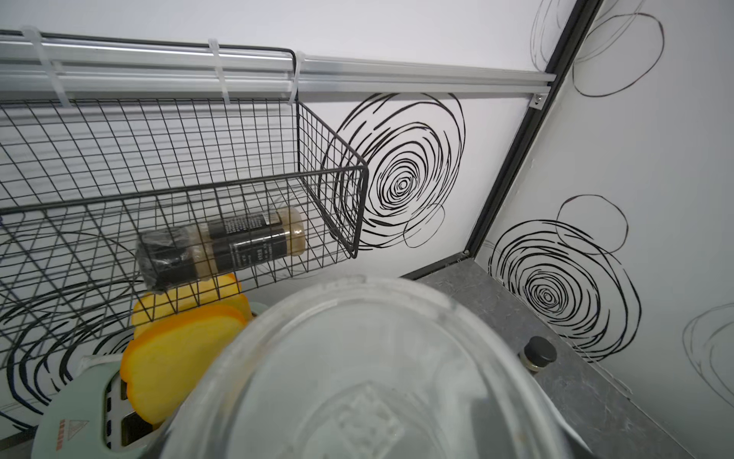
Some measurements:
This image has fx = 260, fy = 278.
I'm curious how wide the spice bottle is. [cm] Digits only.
3.7
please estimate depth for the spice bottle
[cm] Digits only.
17.9
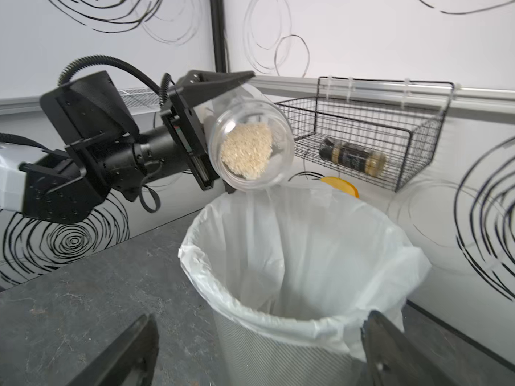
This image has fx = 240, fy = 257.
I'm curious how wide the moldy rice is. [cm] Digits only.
4.4
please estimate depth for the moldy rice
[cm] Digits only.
22.6
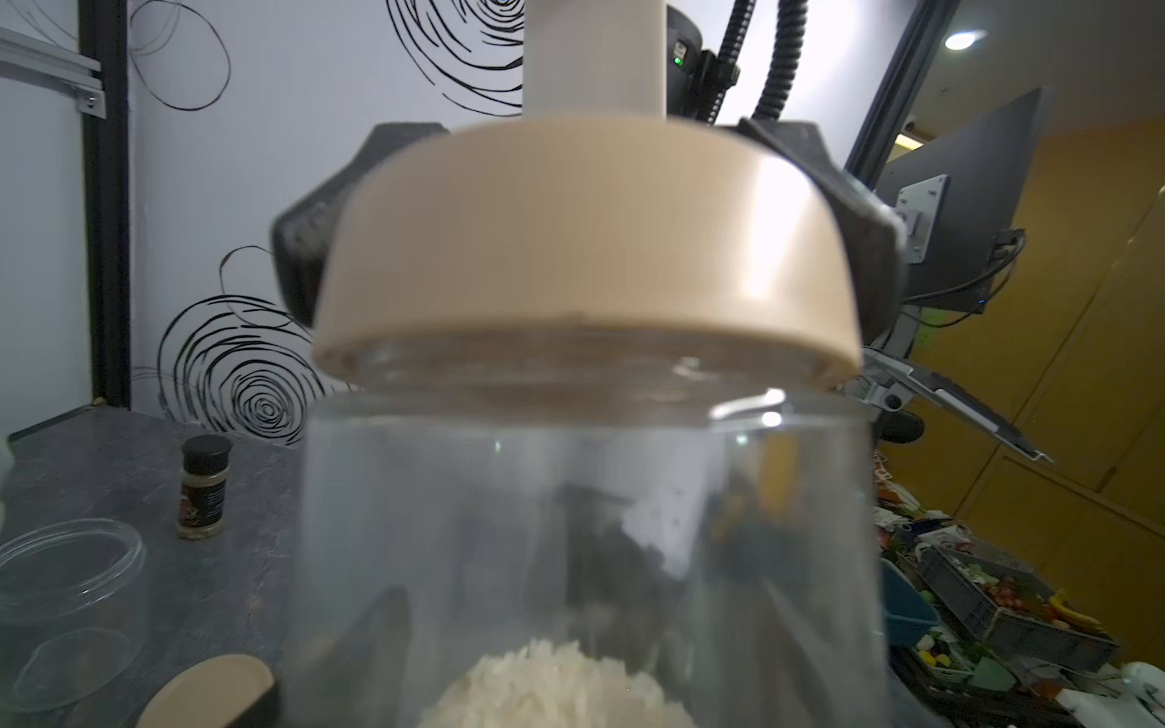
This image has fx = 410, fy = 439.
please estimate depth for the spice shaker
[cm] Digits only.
44.2
